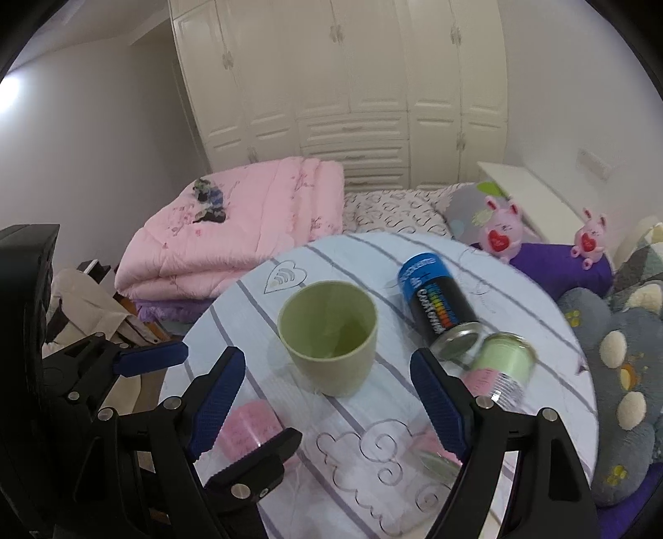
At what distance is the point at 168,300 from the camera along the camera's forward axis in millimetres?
907

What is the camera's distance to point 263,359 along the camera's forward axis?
28.2cm

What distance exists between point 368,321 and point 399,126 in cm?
178.1

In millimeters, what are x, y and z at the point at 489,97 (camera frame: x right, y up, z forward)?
(1120, 1247, 1268)

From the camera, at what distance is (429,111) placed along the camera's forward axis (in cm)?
146.0

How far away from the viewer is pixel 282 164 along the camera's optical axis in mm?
1319

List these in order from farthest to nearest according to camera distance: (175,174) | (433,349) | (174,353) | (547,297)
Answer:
(175,174)
(547,297)
(433,349)
(174,353)

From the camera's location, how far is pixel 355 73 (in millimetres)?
1356

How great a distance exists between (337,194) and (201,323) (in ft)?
3.14

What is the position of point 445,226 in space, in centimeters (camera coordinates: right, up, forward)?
(54.5, 20.9, 114.2)

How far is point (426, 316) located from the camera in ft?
0.80

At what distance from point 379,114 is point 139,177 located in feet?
8.05

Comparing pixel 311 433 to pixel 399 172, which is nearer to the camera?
pixel 311 433

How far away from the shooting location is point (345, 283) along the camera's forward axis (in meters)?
0.22

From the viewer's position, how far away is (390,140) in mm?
1653

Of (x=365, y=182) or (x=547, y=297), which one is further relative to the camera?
(x=365, y=182)

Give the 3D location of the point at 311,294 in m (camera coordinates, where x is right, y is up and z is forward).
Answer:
(-0.017, -0.022, 0.224)

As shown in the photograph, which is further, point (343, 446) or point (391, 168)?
point (391, 168)

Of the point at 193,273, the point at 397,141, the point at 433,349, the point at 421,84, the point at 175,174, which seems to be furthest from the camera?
the point at 175,174

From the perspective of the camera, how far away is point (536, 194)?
100.2 centimetres

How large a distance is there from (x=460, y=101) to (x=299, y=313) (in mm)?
1912

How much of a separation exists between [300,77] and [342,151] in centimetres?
65.1

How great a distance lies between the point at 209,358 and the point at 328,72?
1.81 meters
